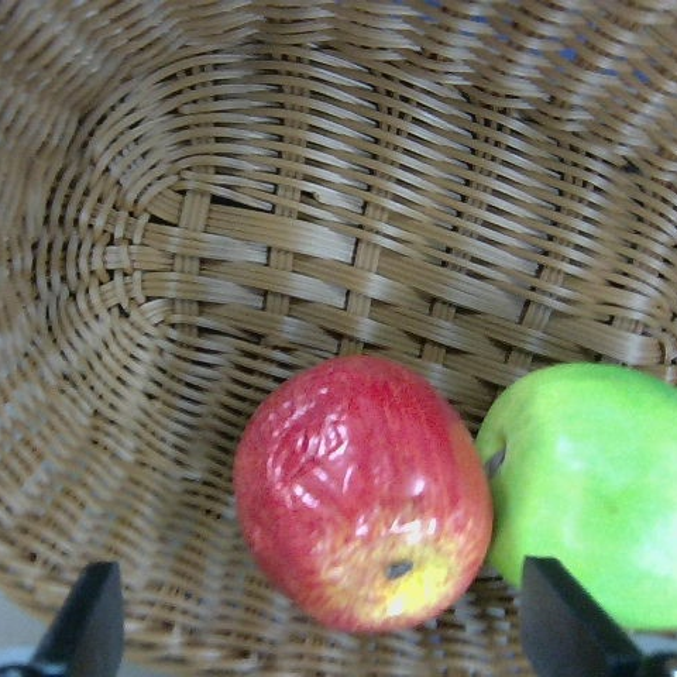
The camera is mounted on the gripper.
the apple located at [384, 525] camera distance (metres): 0.176
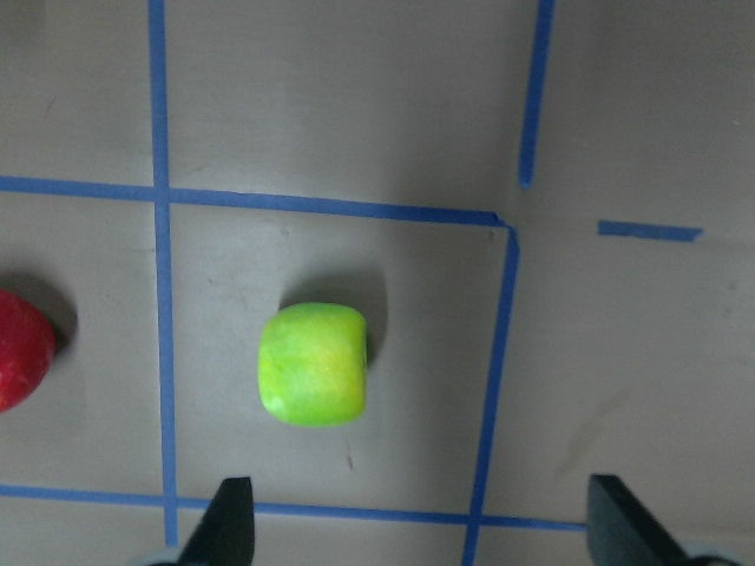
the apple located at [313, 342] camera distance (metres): 0.326
